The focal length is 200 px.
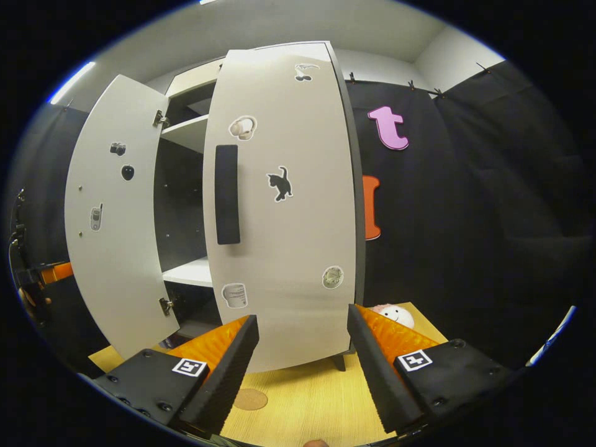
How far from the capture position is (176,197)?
51.0 centimetres

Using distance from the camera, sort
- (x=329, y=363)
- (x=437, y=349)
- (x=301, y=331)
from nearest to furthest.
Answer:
(x=437, y=349)
(x=301, y=331)
(x=329, y=363)

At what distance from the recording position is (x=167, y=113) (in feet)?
1.39

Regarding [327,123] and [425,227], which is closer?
[327,123]

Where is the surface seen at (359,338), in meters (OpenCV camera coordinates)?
(0.041, 0.086, 0.107)

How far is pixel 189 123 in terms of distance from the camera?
403mm

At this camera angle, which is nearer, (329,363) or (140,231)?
(140,231)

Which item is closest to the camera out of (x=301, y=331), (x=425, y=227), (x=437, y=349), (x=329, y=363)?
(x=437, y=349)

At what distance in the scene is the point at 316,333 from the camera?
0.36 m

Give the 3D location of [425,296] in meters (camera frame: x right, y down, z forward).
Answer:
(0.689, 0.439, 0.838)

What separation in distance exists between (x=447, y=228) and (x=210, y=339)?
1116 mm

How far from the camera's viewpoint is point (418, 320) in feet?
2.14

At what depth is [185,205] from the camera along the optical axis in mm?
552

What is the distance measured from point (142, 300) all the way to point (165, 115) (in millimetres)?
593

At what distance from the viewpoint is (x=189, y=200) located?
56.9 cm

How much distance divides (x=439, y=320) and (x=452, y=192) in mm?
831

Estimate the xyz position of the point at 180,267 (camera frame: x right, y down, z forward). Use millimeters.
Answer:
(-347, 147, 501)

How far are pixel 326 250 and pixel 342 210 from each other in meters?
0.09

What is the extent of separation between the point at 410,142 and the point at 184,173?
1069mm

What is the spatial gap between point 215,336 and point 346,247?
1.039 ft

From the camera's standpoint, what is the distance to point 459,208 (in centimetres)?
81.3

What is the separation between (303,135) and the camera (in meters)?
0.35
